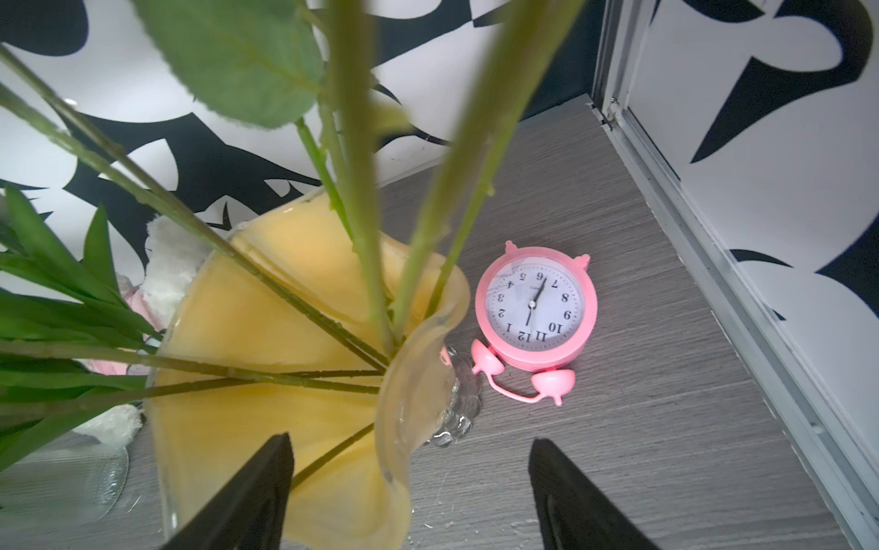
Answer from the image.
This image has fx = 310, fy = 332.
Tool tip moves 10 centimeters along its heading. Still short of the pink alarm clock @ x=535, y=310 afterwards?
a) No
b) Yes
b
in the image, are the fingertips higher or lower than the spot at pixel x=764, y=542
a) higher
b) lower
a
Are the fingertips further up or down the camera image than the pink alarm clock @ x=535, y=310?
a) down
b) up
a
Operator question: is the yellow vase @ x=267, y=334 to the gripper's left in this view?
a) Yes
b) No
a
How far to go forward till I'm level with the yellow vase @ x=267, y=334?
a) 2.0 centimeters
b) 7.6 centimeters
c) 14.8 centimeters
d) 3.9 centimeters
b
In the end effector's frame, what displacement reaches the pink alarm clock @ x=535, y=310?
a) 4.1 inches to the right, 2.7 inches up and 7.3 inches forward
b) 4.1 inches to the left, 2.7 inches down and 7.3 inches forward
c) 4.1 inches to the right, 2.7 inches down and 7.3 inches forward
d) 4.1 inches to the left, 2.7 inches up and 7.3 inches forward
c
